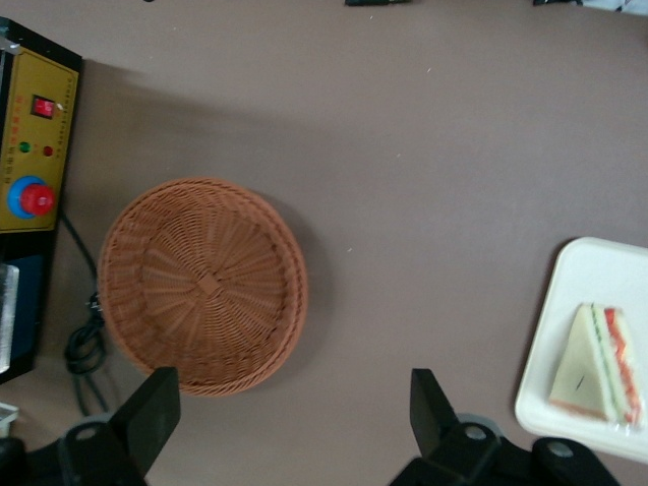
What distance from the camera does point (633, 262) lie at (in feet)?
1.601

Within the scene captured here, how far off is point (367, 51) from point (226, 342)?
0.441 metres

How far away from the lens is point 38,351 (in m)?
0.624

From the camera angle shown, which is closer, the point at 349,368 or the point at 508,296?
the point at 508,296

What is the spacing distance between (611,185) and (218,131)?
51.8cm

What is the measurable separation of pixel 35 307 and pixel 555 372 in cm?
73.9

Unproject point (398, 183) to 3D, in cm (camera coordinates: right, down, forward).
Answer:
(9.8, -7.9, 52.4)

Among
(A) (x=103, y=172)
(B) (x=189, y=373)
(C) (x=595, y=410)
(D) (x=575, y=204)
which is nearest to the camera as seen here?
(C) (x=595, y=410)

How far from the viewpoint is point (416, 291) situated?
1.747 ft

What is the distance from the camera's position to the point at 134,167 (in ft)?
1.891

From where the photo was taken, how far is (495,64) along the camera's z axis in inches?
19.50

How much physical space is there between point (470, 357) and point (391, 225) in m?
0.209

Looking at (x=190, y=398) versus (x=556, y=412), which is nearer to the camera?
(x=556, y=412)

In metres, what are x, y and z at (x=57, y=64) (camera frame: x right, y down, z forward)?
(-0.348, -0.233, 0.519)

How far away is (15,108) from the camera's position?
0.479 meters

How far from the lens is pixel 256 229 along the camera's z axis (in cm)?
54.0

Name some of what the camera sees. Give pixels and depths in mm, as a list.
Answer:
- basket (202,285): 558 mm

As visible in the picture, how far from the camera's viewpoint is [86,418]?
62.1 cm
